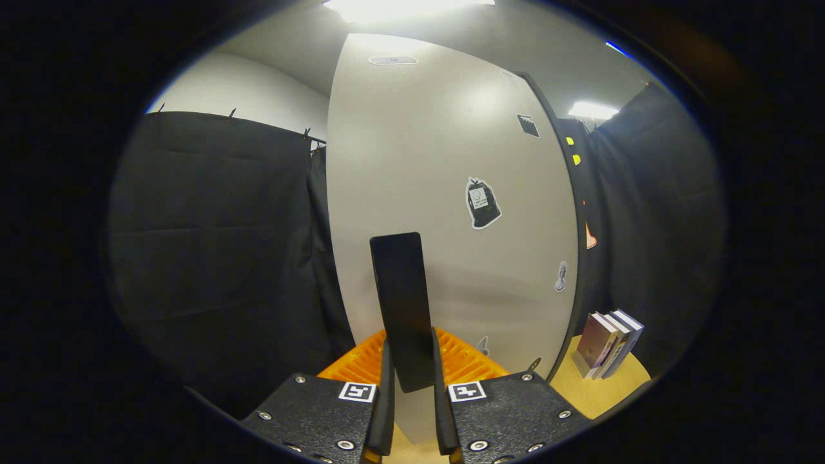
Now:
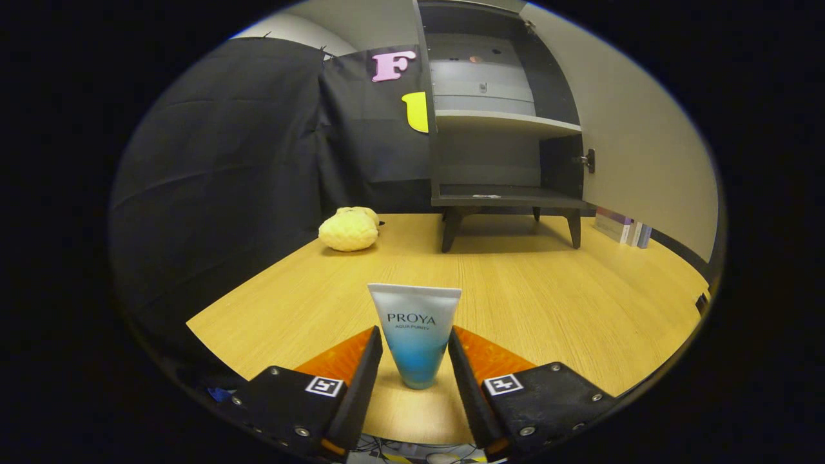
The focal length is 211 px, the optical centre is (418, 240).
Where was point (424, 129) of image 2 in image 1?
hidden
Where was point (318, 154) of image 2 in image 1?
[318, 280]
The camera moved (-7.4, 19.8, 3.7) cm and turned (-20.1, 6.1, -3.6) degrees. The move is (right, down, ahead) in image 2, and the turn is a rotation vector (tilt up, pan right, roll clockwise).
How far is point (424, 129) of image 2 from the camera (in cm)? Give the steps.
Same point in image 1: hidden, so can't triangulate
Estimated depth: about 44.2 cm
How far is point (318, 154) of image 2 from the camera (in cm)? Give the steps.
Same point in image 1: (318, 280)
Lens distortion: too large to triangulate
Estimated depth: about 50.5 cm
